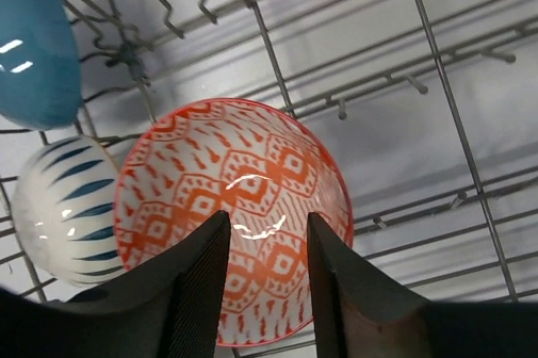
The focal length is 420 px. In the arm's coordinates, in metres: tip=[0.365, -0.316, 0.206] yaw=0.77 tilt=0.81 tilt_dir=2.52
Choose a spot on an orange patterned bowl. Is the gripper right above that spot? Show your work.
Orange patterned bowl: pixel (232, 172)
Where the gripper would land: (300, 190)
Gap right in the picture ≈ -0.040 m
Gap up in the picture ≈ 0.009 m
Picture right, in the arm's axes = (cos(yaw), sin(yaw)) = (cos(0.77), sin(0.77)) = (0.718, 0.696)
Picture up, in the arm's axes = (-sin(yaw), cos(yaw)) = (-0.696, 0.718)
Move = gap right * picture right + gap up * picture up = -0.040 * (0.718, 0.696) + 0.009 * (-0.696, 0.718) = (-0.035, -0.021) m
Goal = tip + move = (0.365, -0.316) + (-0.035, -0.021) = (0.330, -0.337) m
Distance to move = sqrt((-0.035)^2 + (-0.021)^2) = 0.041 m
Lined up (within 0.02 m)? 0.041 >= 0.02, so no
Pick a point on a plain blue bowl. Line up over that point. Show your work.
Plain blue bowl: pixel (18, 45)
Where the gripper would land: (300, 190)
Gap right in the picture ≈ -0.181 m
Gap up in the picture ≈ 0.085 m
Picture right, in the arm's axes = (cos(yaw), sin(yaw)) = (cos(0.77), sin(0.77)) = (0.718, 0.696)
Picture up, in the arm's axes = (-sin(yaw), cos(yaw)) = (-0.696, 0.718)
Move = gap right * picture right + gap up * picture up = -0.181 * (0.718, 0.696) + 0.085 * (-0.696, 0.718) = (-0.189, -0.065) m
Goal = tip + move = (0.365, -0.316) + (-0.189, -0.065) = (0.176, -0.381) m
Distance to move = sqrt((-0.189)^2 + (-0.065)^2) = 0.200 m
Lined up before moving (within 0.02 m)? 0.200 >= 0.02, so no
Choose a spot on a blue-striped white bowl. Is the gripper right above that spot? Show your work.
Blue-striped white bowl: pixel (58, 214)
Where the gripper would land: (300, 190)
Gap right in the picture ≈ -0.155 m
Gap up in the picture ≈ -0.020 m
Picture right, in the arm's axes = (cos(yaw), sin(yaw)) = (cos(0.77), sin(0.77)) = (0.718, 0.696)
Picture up, in the arm's axes = (-sin(yaw), cos(yaw)) = (-0.696, 0.718)
Move = gap right * picture right + gap up * picture up = -0.155 * (0.718, 0.696) + (-0.020) * (-0.696, 0.718) = (-0.097, -0.122) m
Goal = tip + move = (0.365, -0.316) + (-0.097, -0.122) = (0.268, -0.438) m
Distance to move = sqrt((-0.097)^2 + (-0.122)^2) = 0.156 m
Lined up (within 0.02 m)? 0.156 >= 0.02, so no
